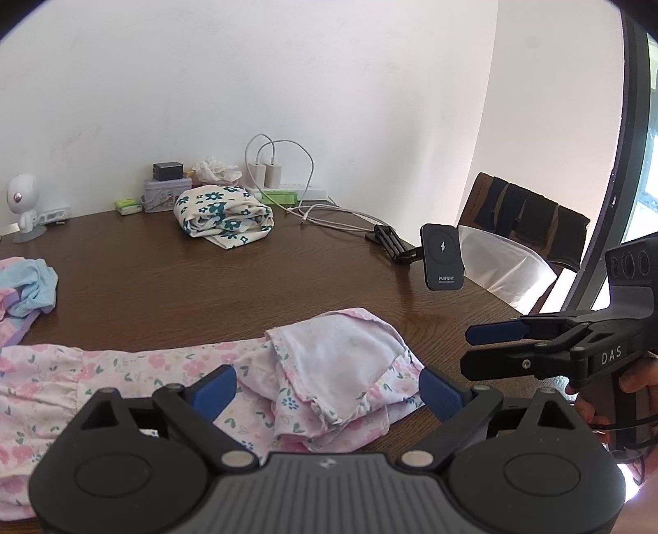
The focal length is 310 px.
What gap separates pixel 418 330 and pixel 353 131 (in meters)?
0.679

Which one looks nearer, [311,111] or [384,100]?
[311,111]

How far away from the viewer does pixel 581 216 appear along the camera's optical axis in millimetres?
613

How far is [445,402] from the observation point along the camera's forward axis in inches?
4.24

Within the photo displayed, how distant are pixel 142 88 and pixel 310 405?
0.685 m

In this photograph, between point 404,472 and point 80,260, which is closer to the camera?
point 404,472

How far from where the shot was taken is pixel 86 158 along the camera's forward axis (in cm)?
44.7

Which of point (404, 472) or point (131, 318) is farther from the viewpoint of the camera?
point (131, 318)

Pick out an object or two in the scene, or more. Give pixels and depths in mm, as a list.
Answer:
- brown table (172, 283): 335 mm
- pink floral garment (329, 369): 215 mm

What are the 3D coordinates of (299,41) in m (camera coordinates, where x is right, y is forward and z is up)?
(-0.072, 0.554, 0.629)

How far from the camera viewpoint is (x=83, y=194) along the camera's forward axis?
0.480 m

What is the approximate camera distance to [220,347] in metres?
0.235

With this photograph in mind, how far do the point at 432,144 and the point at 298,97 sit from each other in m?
0.553

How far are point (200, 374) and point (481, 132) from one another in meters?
1.340

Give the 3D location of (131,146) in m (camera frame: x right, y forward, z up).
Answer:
(-0.424, 0.500, 0.325)

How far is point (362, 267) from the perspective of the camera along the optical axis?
0.454 meters

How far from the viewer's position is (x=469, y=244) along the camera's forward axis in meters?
0.764

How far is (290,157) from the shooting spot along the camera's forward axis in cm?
72.5
